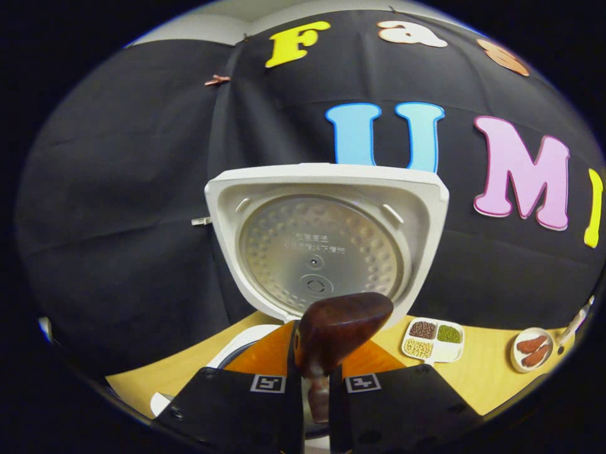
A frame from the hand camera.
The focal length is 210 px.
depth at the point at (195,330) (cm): 71
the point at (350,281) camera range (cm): 21
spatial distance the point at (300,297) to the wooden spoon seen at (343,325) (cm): 20
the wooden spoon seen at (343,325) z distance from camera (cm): 6
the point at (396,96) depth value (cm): 40
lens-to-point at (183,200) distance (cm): 67
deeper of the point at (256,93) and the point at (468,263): point at (256,93)
